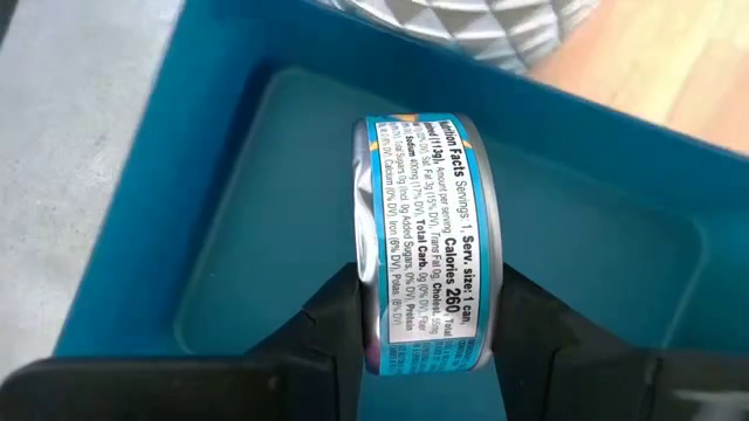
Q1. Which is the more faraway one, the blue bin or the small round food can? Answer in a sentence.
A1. The blue bin is the more distant one.

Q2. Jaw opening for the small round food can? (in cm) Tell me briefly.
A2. Approximately 3.3cm.

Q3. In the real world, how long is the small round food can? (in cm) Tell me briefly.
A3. Probably 6.8cm.

